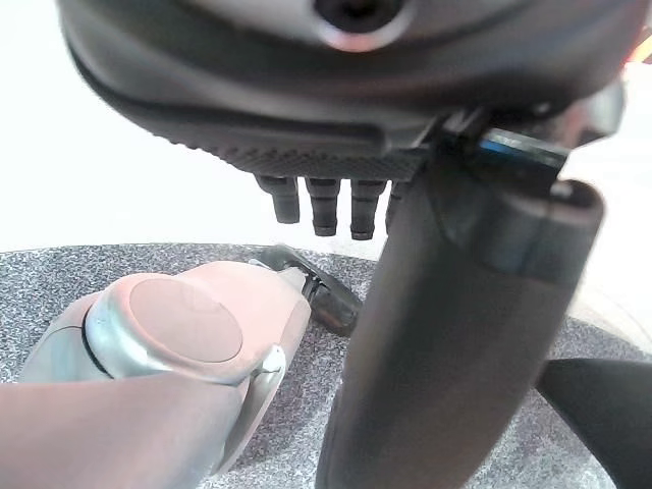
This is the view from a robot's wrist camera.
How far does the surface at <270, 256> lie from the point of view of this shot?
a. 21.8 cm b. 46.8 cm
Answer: b. 46.8 cm
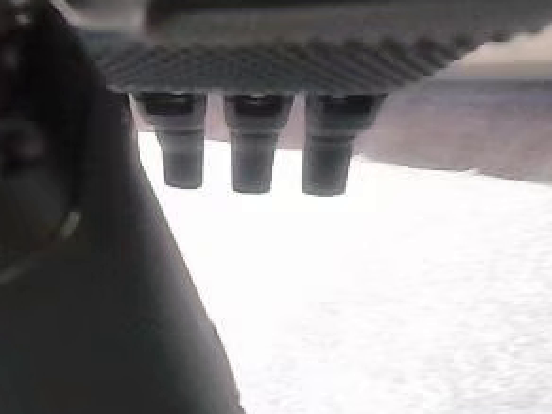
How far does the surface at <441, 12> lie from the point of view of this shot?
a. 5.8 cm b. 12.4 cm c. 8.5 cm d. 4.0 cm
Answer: a. 5.8 cm
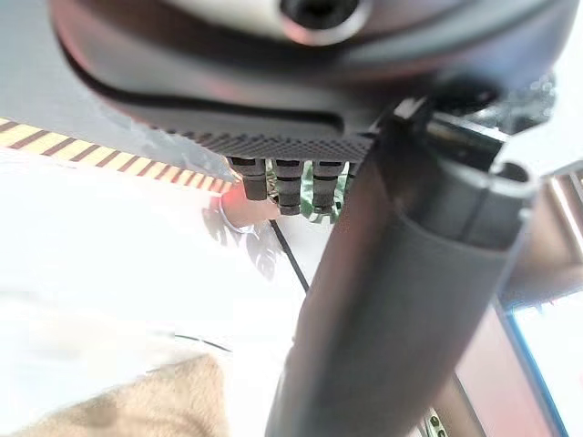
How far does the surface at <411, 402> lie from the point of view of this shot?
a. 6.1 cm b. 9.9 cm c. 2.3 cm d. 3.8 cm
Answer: a. 6.1 cm
